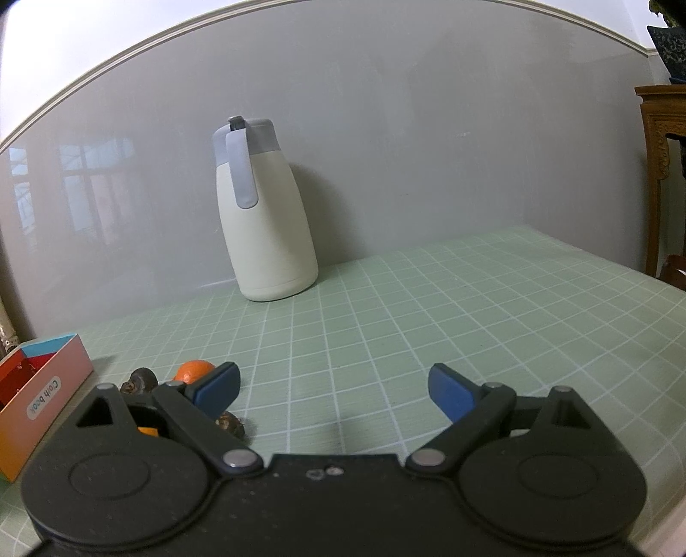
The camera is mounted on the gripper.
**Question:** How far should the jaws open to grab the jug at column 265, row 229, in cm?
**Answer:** Around 12.0 cm

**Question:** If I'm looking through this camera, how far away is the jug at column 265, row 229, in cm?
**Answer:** Around 42.5 cm

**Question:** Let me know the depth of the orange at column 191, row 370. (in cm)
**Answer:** Around 24.2 cm

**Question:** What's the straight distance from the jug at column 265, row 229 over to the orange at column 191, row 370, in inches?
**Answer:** Around 9.4 in

